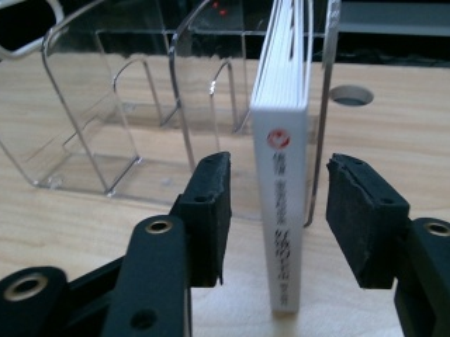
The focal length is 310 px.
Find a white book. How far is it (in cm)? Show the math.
Position in the image: (279, 152)
Edge pixels: (256, 154), (305, 156)
Size in the image = sqrt((305 - 256)^2 + (156 - 154)^2) = 49 px
True size: about 1.6 cm
Distance = focal length * true size / size in the image = 310 * 1.6 / 49 = 10.1 cm
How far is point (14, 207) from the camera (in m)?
0.249
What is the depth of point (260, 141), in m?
0.095
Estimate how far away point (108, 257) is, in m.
0.207
